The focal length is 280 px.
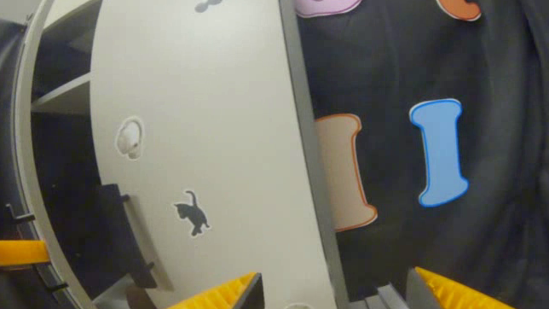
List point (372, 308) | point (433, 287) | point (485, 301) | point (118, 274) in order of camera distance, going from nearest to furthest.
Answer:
point (485, 301) < point (433, 287) < point (118, 274) < point (372, 308)

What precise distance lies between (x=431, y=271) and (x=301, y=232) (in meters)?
0.586

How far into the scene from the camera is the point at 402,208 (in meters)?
0.592

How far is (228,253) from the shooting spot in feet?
0.969

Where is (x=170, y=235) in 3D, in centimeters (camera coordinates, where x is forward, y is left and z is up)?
(29.6, 12.6, -10.4)

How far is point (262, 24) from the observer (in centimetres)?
27.7

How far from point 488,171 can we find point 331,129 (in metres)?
0.420

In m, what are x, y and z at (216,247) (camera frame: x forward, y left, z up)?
(0.295, 0.071, -0.118)

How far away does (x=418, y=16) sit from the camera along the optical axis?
1.711ft

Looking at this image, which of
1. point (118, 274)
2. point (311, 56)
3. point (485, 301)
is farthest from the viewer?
point (311, 56)

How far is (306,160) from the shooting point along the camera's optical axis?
28.5cm

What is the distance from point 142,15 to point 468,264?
97.8 centimetres

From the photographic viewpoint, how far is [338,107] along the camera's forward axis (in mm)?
573

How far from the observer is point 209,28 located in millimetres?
280

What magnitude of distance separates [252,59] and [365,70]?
1.199 ft

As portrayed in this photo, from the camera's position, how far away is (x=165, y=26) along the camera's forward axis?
28.3 cm

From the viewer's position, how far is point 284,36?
0.279 meters

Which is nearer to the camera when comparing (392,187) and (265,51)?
(265,51)

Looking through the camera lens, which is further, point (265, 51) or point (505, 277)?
point (505, 277)

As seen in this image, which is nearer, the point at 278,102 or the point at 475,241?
the point at 278,102

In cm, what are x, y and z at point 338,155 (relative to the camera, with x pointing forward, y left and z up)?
(58.6, -13.8, -0.3)

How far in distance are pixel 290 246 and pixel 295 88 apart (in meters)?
0.196

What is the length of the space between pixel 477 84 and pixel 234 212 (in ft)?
2.071
